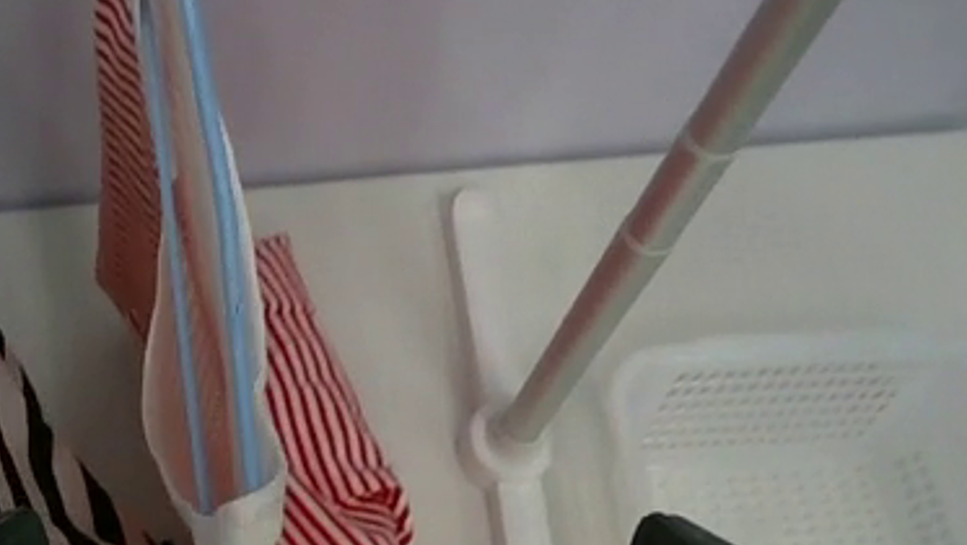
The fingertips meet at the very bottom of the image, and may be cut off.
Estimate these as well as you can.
Is the red-and-white cloth at (x=348, y=541) inside 0.3 m of the manipulator's finger tips?
A. No B. Yes
Answer: A
